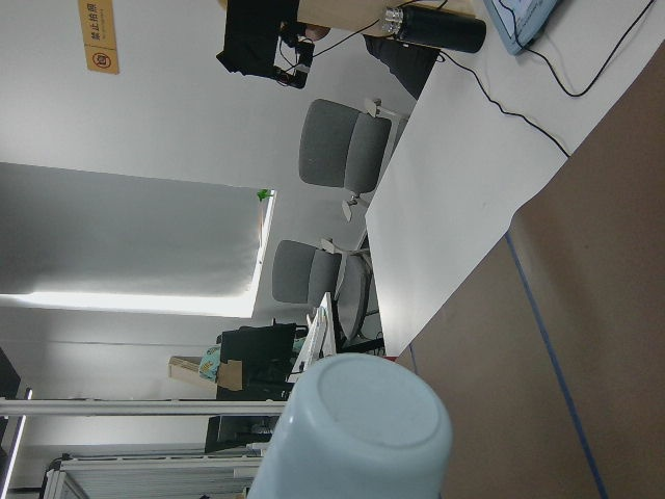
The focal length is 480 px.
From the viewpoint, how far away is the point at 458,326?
0.853 m

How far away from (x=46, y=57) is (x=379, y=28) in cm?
213.8

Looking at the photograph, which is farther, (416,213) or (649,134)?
(416,213)

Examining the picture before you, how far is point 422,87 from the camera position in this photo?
54.55 inches

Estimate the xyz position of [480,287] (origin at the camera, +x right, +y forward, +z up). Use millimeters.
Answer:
(243, 794, -65)

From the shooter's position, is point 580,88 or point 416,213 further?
point 416,213

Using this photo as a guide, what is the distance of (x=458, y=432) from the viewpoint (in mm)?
829

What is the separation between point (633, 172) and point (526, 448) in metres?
0.386

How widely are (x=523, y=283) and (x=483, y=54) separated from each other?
1.925 ft

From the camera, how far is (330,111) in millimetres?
2357

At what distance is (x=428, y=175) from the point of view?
4.139 feet

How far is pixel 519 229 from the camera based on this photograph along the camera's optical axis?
0.699 meters

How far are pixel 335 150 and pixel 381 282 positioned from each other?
111.9cm

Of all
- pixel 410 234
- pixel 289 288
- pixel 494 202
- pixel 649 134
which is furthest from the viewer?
pixel 289 288

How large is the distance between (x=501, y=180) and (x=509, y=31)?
275 mm

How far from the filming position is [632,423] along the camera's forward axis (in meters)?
0.497

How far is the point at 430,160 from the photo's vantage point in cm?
125.4

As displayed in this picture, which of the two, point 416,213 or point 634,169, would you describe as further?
point 416,213

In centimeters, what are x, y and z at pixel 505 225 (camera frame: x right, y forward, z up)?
(32.8, 91.8, 4.4)

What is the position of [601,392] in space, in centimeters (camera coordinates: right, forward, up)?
(30.0, 53.8, -16.2)

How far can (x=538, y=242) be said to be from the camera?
25.96 inches

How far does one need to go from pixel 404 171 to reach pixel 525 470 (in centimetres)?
93.6

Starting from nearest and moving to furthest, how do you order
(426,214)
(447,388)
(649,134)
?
1. (649,134)
2. (447,388)
3. (426,214)
